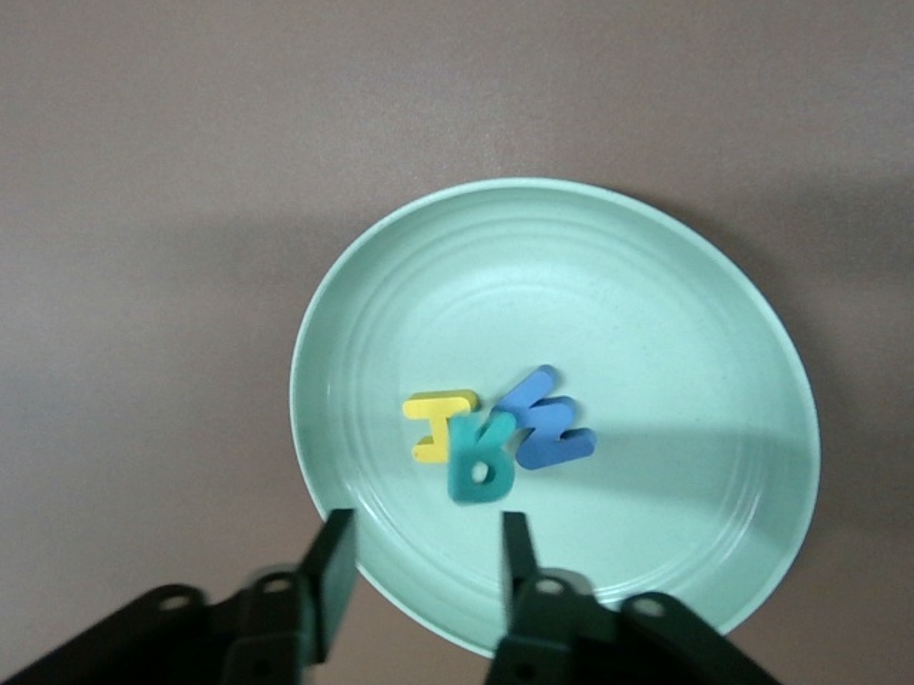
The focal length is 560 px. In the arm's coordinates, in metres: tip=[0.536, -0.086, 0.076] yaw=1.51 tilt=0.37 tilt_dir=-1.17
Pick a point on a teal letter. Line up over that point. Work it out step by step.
Teal letter: pixel (481, 465)
Going straight down, the gripper lands at: (490, 460)
Error right in the picture ~ -0.006 m
Error up in the picture ~ -0.006 m
Picture right, in the arm's axes = (cos(yaw), sin(yaw)) = (cos(1.51), sin(1.51)) = (0.061, 0.998)
Picture up, in the arm's axes = (-sin(yaw), cos(yaw)) = (-0.998, 0.061)
Move = error right * picture right + error up * picture up = -0.006 * (0.061, 0.998) + (-0.006) * (-0.998, 0.061) = (0.006, -0.006) m
Goal = tip + move = (0.536, -0.086) + (0.006, -0.006) = (0.542, -0.092) m
Distance to move = sqrt(0.006**2 + (-0.006)**2) = 0.008 m
Lined up before moving (within 0.02 m)? 0.008 < 0.02, so yes
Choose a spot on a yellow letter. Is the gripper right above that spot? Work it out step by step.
Yellow letter: pixel (437, 424)
Going straight down, the gripper lands at: (490, 460)
Error right in the picture ~ -0.025 m
Error up in the picture ~ 0.012 m
Picture right, in the arm's axes = (cos(yaw), sin(yaw)) = (cos(1.51), sin(1.51)) = (0.061, 0.998)
Picture up, in the arm's axes = (-sin(yaw), cos(yaw)) = (-0.998, 0.061)
Move = error right * picture right + error up * picture up = -0.025 * (0.061, 0.998) + 0.012 * (-0.998, 0.061) = (-0.014, -0.024) m
Goal = tip + move = (0.536, -0.086) + (-0.014, -0.024) = (0.522, -0.110) m
Distance to move = sqrt((-0.014)**2 + (-0.024)**2) = 0.028 m
Lined up (within 0.02 m)? 0.028 >= 0.02, so no
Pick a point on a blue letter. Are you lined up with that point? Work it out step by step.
Blue letter: pixel (544, 423)
Going straight down, the gripper lands at: (490, 460)
Error right in the picture ~ 0.021 m
Error up in the picture ~ 0.017 m
Picture right, in the arm's axes = (cos(yaw), sin(yaw)) = (cos(1.51), sin(1.51)) = (0.061, 0.998)
Picture up, in the arm's axes = (-sin(yaw), cos(yaw)) = (-0.998, 0.061)
Move = error right * picture right + error up * picture up = 0.021 * (0.061, 0.998) + 0.017 * (-0.998, 0.061) = (-0.016, 0.022) m
Goal = tip + move = (0.536, -0.086) + (-0.016, 0.022) = (0.520, -0.064) m
Distance to move = sqrt((-0.016)**2 + 0.022**2) = 0.027 m
Lined up (within 0.02 m)? 0.027 >= 0.02, so no
